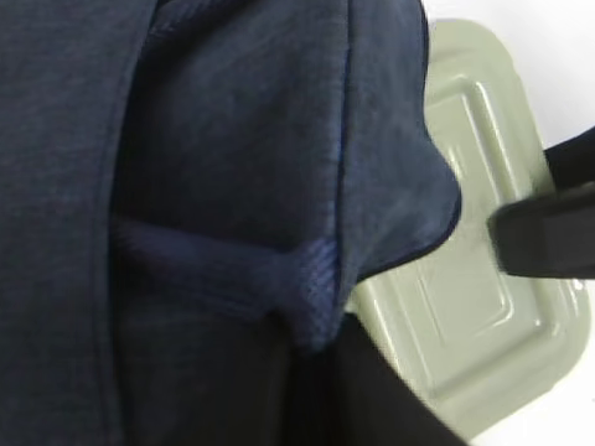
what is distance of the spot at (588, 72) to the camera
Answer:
49.6 cm
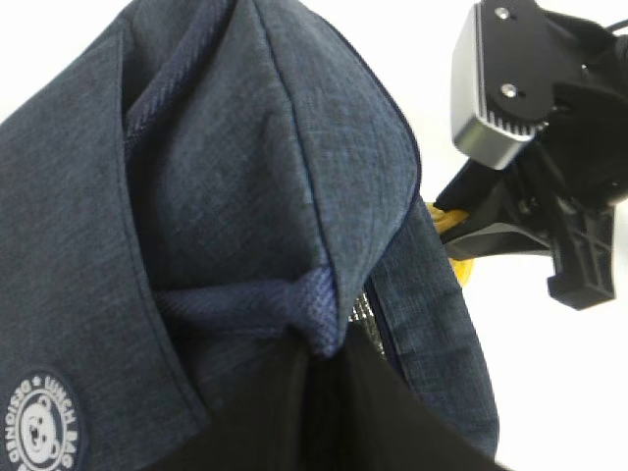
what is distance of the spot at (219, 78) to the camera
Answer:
13.1 cm
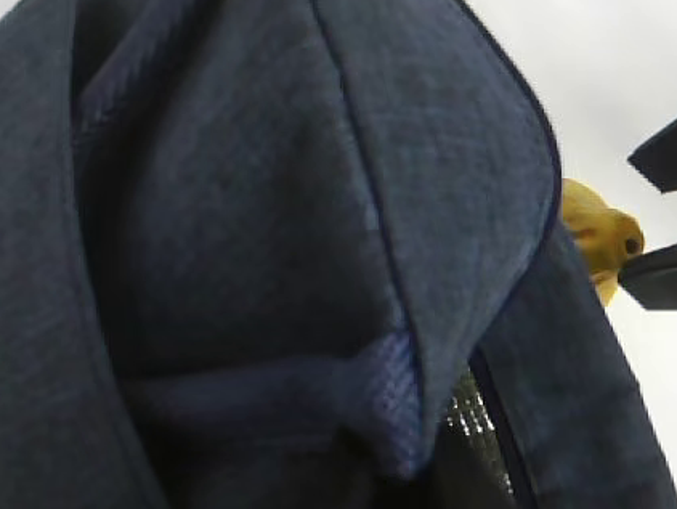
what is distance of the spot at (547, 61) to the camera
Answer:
45.0 cm
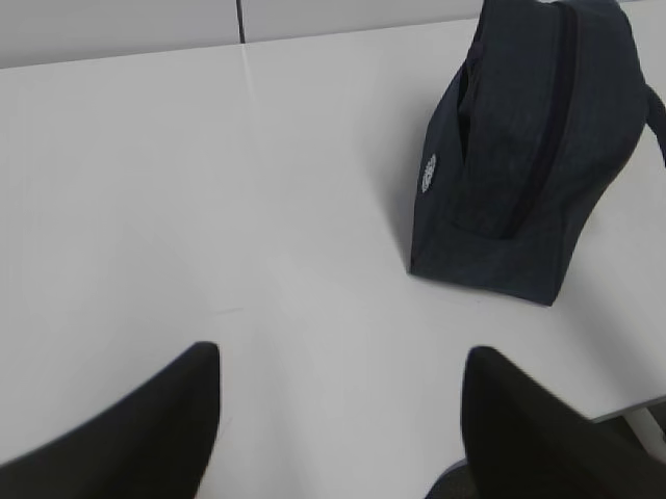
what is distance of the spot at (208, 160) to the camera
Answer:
52.4 cm
